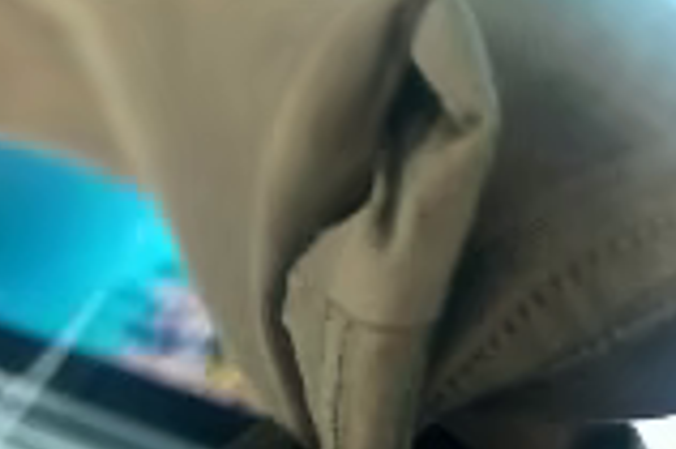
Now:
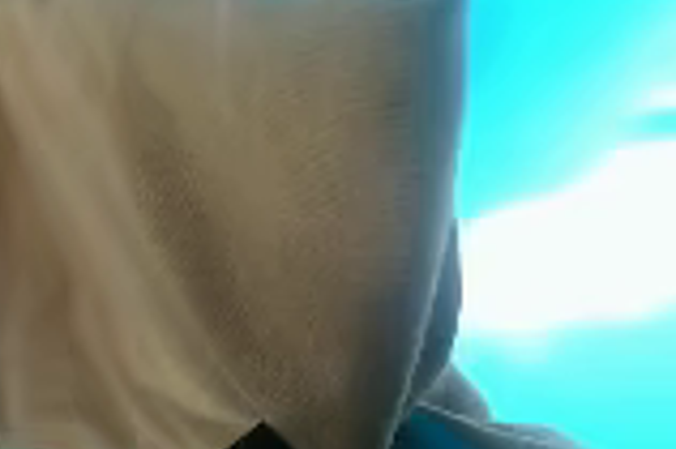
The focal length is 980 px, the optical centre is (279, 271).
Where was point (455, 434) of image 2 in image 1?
on the gripper
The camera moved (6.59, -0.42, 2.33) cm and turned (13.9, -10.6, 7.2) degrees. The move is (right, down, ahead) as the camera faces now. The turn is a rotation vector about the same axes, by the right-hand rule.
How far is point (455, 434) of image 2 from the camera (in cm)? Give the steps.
Match in image 1: it moves with the camera, so can't triangulate
Estimated depth ≈ 14.3 cm
